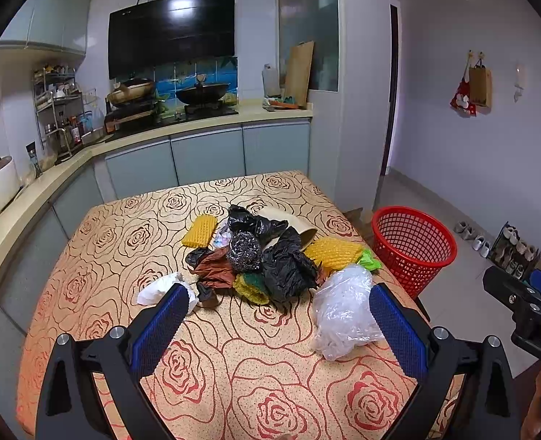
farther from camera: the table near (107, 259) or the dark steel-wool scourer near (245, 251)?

The more distant is the table.

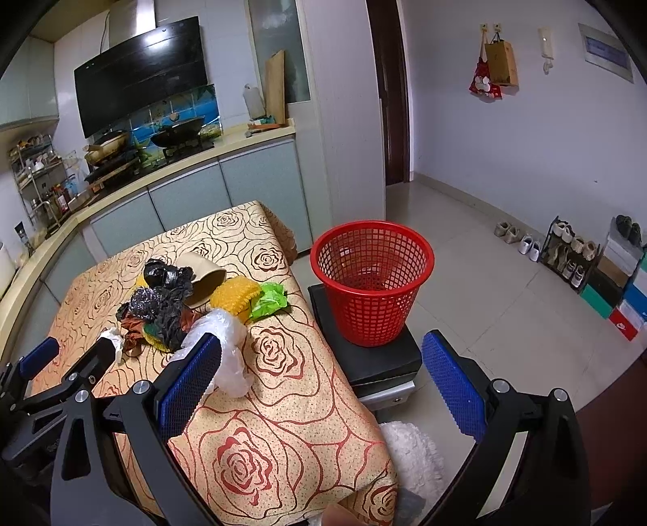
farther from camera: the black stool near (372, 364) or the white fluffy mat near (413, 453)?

The more distant is the black stool.

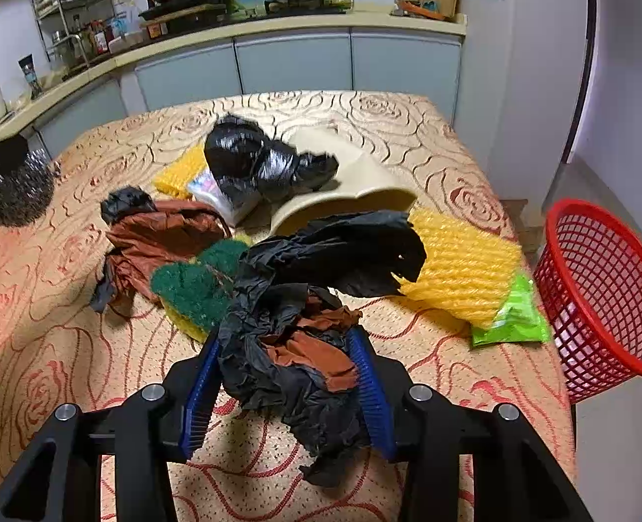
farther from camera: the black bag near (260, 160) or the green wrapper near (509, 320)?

The more distant is the black bag.

